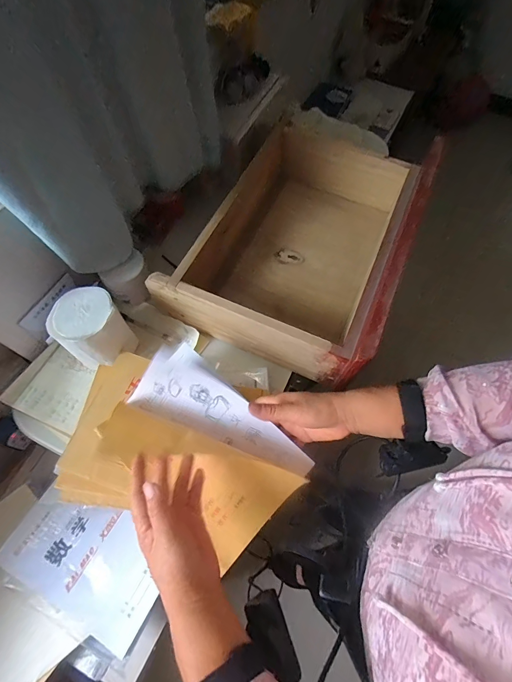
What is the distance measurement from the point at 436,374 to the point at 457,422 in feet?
0.18

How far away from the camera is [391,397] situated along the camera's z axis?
1.244ft

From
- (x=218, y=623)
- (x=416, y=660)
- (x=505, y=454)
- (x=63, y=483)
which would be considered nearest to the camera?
(x=416, y=660)

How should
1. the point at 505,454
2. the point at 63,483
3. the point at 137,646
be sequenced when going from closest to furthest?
the point at 505,454 → the point at 63,483 → the point at 137,646

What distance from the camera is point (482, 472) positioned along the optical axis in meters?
0.26

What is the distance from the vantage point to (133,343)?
1.793 ft

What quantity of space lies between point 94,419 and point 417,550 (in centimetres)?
41.6

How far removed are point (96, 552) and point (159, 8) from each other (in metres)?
0.83

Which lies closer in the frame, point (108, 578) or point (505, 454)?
point (505, 454)

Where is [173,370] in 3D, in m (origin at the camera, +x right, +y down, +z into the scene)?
(-0.116, 0.041, 0.464)

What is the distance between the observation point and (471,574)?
0.22 meters

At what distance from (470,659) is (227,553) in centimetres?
27.9

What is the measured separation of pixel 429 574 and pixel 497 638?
0.228 feet

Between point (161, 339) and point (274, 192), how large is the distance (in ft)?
1.26

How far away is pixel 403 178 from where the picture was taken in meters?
0.64

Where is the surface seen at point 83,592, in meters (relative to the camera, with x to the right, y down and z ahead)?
(-0.266, 0.390, 0.513)

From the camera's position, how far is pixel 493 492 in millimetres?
244

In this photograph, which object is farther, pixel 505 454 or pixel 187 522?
pixel 187 522

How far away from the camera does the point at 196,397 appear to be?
0.46m

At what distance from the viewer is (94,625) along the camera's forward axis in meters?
0.50

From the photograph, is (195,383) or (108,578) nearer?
(195,383)

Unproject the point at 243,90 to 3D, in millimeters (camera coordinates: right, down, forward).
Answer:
(-27, -552, 731)

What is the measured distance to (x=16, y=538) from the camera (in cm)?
53.1
